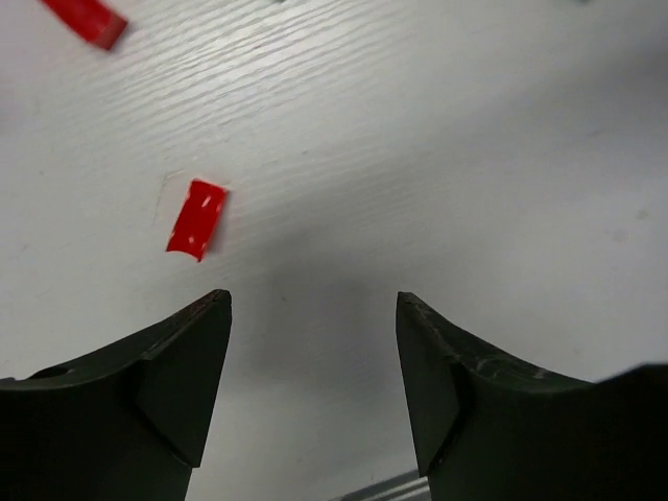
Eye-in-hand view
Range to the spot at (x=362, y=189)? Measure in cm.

19 centimeters

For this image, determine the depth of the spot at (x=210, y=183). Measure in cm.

19 centimeters

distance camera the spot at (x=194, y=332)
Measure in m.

0.11 meters

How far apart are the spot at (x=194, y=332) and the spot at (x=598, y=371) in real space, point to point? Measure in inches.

9 inches

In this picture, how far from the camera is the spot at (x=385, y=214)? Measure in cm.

20 centimeters

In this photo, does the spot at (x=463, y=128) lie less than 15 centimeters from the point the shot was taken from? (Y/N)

N

